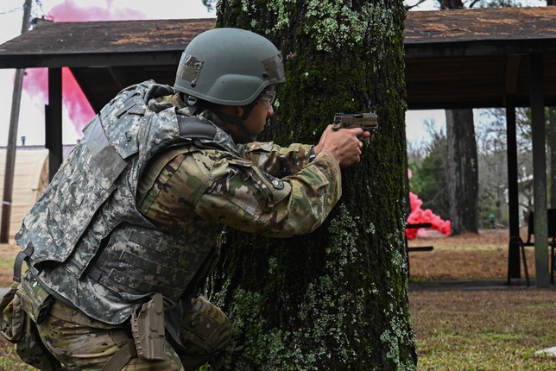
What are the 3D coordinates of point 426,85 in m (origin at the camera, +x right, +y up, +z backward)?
(2.21, 1.48, -13.90)

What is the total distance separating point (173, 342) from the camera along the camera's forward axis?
3.45m

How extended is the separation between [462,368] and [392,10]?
270 centimetres

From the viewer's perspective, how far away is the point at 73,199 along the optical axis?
327 cm

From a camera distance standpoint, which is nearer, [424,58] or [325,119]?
[325,119]

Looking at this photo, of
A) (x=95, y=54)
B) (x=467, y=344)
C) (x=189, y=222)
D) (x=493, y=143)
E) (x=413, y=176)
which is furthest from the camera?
(x=493, y=143)

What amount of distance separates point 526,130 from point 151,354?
36.4 m

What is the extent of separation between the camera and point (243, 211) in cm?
302

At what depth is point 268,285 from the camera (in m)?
3.64

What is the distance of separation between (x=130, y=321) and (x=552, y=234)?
1058 centimetres

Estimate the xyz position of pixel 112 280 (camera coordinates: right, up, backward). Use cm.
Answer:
(-56, -32, -319)

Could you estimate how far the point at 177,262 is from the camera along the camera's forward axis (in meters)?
3.24

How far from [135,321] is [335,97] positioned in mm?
1167

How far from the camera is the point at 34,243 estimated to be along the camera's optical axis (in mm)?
3294

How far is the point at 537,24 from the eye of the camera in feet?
38.7

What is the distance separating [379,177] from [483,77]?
10.2 metres

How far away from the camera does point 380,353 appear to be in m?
3.57

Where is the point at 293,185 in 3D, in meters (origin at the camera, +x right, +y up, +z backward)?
(0.05, 0.00, -3.15)

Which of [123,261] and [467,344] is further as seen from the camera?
[467,344]

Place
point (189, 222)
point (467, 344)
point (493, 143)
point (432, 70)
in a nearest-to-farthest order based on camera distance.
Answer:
1. point (189, 222)
2. point (467, 344)
3. point (432, 70)
4. point (493, 143)

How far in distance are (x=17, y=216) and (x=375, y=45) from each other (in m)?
28.8

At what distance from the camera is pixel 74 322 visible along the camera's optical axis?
323 cm

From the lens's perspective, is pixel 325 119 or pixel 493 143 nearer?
pixel 325 119
